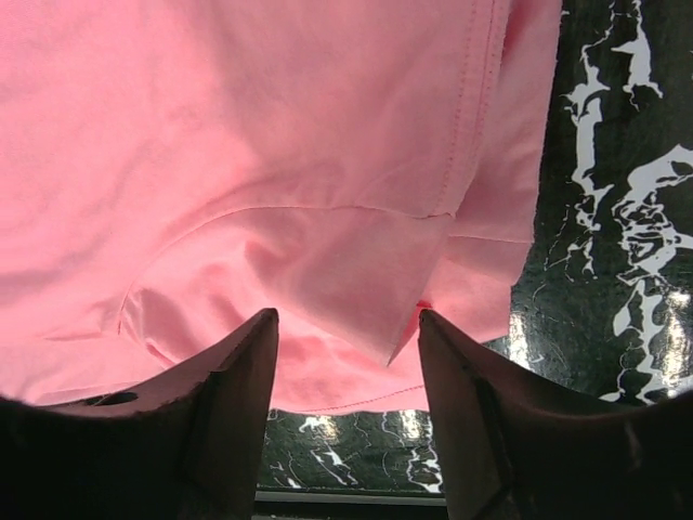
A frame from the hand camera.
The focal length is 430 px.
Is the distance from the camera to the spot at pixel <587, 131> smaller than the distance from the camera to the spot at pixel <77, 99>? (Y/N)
Y.
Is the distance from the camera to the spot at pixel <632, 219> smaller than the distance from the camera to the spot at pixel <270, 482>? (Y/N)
Y.
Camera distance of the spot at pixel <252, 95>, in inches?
6.0 in.
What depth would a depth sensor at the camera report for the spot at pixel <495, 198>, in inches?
5.9 in.
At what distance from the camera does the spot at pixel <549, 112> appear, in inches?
5.6 in.
